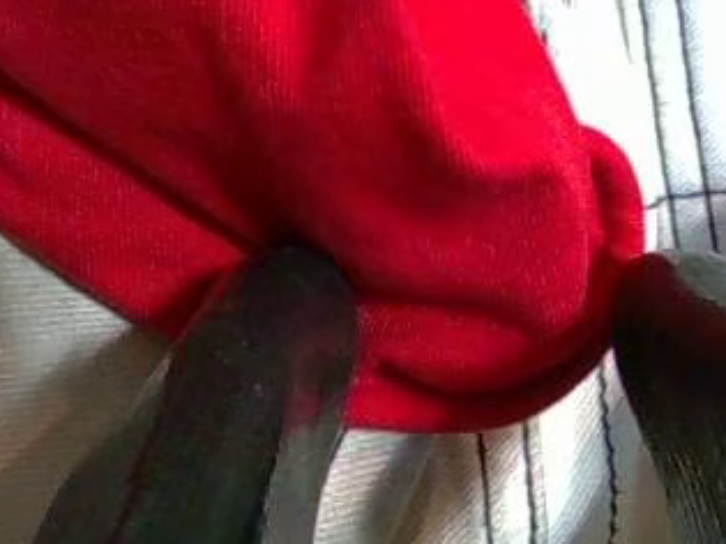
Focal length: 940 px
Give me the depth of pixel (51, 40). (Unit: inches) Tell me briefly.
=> The camera sees pixel (51, 40) at a depth of 3.8 inches.
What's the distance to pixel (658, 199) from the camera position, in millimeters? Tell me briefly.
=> Pixel (658, 199) lies at roughly 135 millimeters from the camera.
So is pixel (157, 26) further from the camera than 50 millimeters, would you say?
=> yep
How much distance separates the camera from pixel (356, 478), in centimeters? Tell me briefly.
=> From where the picture was taken, pixel (356, 478) is about 11.6 centimeters away.
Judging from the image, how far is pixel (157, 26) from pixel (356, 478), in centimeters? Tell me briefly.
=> Between pixel (157, 26) and pixel (356, 478), the distance is 5.8 centimeters.
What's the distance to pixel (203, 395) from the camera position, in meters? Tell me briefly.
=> Relative to the camera, pixel (203, 395) sits at a depth of 0.072 meters.
